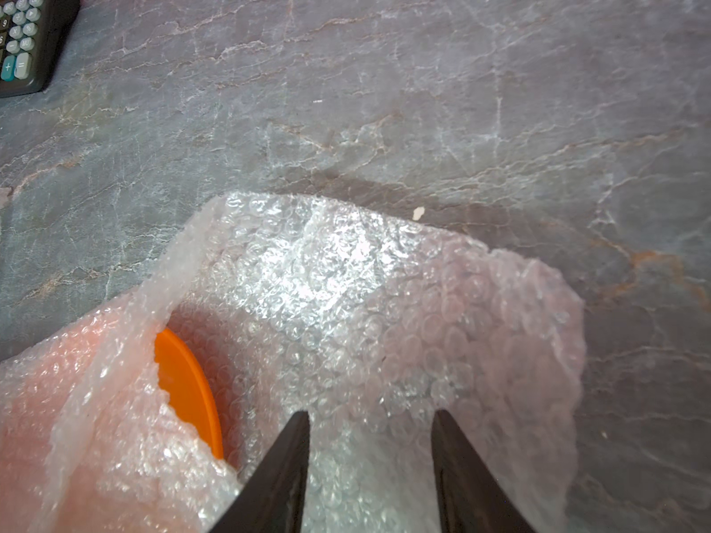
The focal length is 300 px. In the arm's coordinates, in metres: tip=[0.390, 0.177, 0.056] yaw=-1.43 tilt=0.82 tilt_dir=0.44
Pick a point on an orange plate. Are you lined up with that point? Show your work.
Orange plate: pixel (182, 380)
Spot straight below the gripper: (395, 411)
Error right in the image ≈ -0.107 m
Error up in the image ≈ 0.011 m
Image right, in the arm's axes = (cos(yaw), sin(yaw)) = (cos(-1.43), sin(-1.43)) = (0.140, -0.990)
Image up, in the arm's axes = (-sin(yaw), cos(yaw)) = (0.990, 0.140)
Move = error right * image right + error up * image up = -0.107 * (0.140, -0.990) + 0.011 * (0.990, 0.140) = (-0.004, 0.107) m
Goal = tip + move = (0.390, 0.177) + (-0.004, 0.107) = (0.386, 0.284) m
Distance to move = sqrt((-0.004)^2 + 0.107^2) = 0.107 m
Lined up (within 0.02 m)? 0.107 >= 0.02, so no
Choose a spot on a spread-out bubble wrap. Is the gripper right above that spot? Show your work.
Spread-out bubble wrap: pixel (348, 313)
Spot straight below the gripper: (395, 411)
Error right in the image ≈ -0.022 m
Error up in the image ≈ 0.042 m
Image right, in the arm's axes = (cos(yaw), sin(yaw)) = (cos(-1.43), sin(-1.43)) = (0.140, -0.990)
Image up, in the arm's axes = (-sin(yaw), cos(yaw)) = (0.990, 0.140)
Move = error right * image right + error up * image up = -0.022 * (0.140, -0.990) + 0.042 * (0.990, 0.140) = (0.038, 0.028) m
Goal = tip + move = (0.390, 0.177) + (0.038, 0.028) = (0.428, 0.205) m
Distance to move = sqrt(0.038^2 + 0.028^2) = 0.047 m
Lined up (within 0.02 m)? 0.047 >= 0.02, so no
